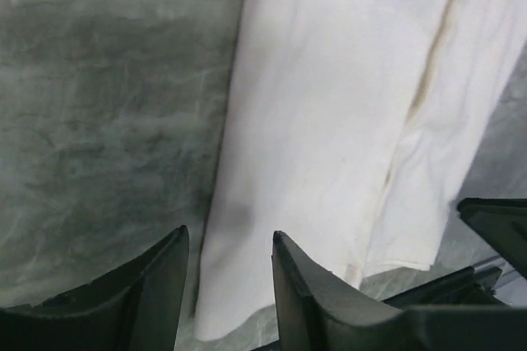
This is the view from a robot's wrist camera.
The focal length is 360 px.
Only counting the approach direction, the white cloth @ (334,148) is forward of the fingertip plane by 7.5 cm.
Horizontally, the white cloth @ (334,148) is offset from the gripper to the right.
